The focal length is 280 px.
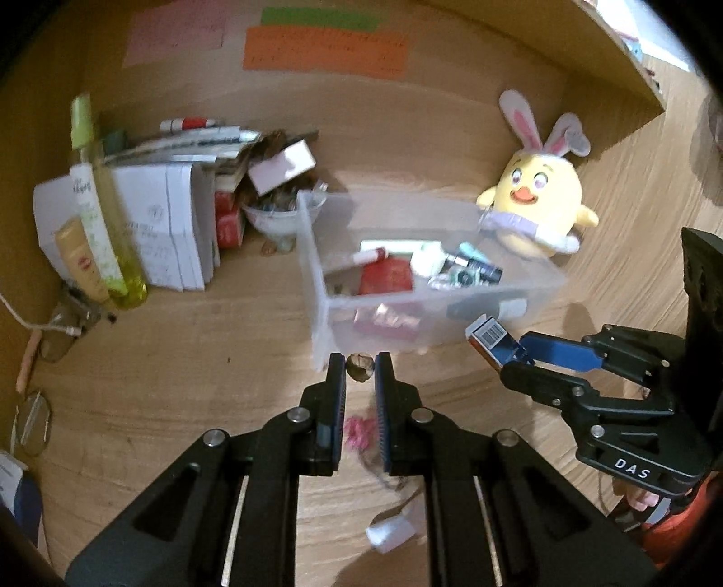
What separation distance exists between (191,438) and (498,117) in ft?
1.82

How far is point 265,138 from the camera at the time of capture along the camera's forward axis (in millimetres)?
266

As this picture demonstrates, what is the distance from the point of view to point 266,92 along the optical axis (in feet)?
0.88

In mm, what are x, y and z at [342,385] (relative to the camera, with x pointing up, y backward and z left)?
(-34, -98, 7)

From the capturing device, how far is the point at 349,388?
0.676 ft

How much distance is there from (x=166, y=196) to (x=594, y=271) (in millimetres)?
574

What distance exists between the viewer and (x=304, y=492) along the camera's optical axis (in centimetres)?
14.1

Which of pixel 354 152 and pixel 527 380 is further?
pixel 354 152

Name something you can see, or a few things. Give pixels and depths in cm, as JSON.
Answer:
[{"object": "wooden desk", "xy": [180, 375], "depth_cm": 18.4}, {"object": "small brownish trinket", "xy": [360, 366], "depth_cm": 12.9}, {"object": "pink charm", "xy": [356, 430], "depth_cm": 17.9}]

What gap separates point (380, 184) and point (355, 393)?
0.31m

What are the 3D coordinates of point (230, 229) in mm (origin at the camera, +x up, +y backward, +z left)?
(69, -275, 143)

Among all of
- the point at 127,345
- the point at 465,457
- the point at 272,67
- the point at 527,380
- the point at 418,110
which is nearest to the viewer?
the point at 465,457

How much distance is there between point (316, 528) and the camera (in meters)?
0.12

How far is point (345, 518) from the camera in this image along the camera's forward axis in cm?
13.1

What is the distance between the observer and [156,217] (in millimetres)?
191

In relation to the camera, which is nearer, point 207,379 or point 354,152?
point 207,379

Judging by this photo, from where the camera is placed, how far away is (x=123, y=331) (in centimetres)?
19.6

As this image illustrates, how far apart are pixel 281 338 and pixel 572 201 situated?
423 millimetres
